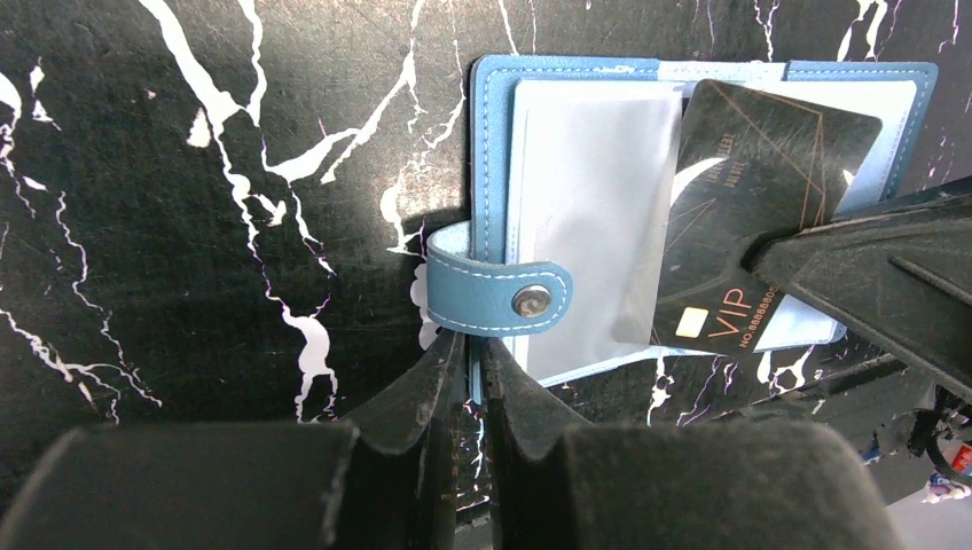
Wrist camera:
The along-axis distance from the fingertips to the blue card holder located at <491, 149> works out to 0.025m.
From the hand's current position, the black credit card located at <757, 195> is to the right.
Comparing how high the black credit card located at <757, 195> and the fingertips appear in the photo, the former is higher.
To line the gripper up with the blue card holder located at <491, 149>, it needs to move 0.006m right.
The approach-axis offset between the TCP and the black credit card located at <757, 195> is 0.033m.
